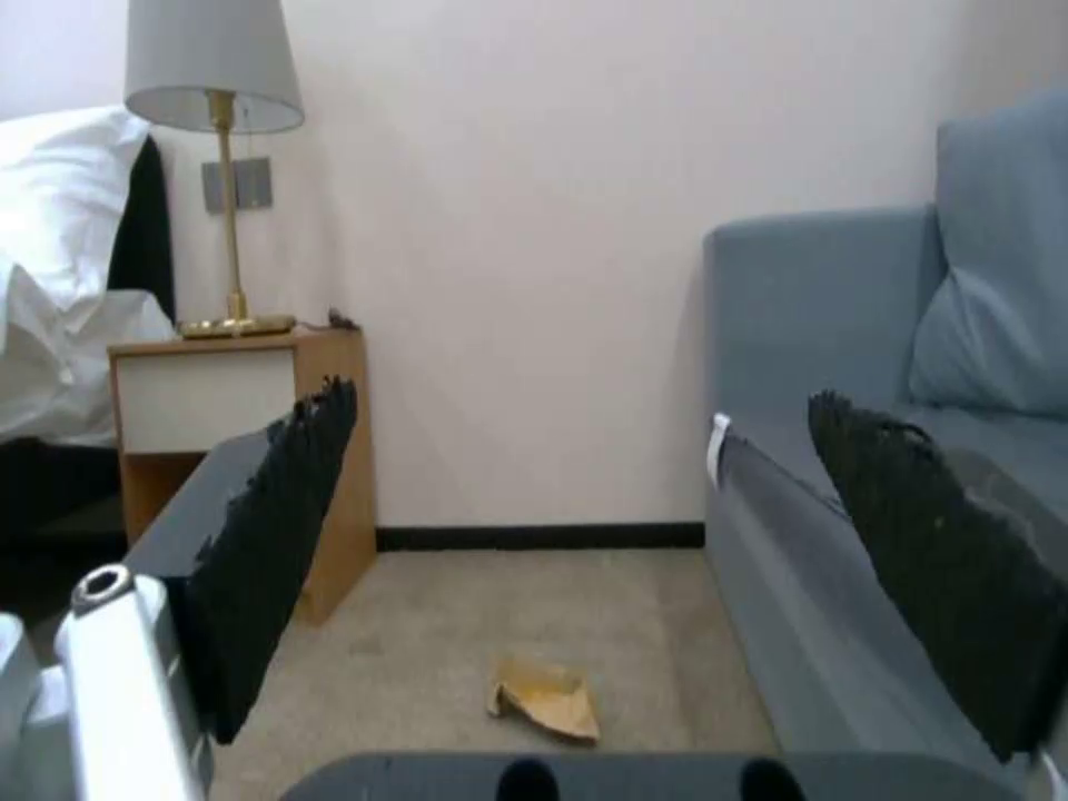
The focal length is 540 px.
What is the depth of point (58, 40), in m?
1.345
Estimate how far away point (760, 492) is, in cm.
71.8
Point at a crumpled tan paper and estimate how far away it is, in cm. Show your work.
Pixel: (543, 698)
Edges: (492, 679), (596, 712)
Span in the image = √((596 - 492)² + (712 - 679)²) = 109 px
Actual span ≈ 16.2 cm
Distance from the camera = focal length · actual span / span in the image = 540 · 16.2 / 109 = 80.3 cm
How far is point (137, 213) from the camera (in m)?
1.309
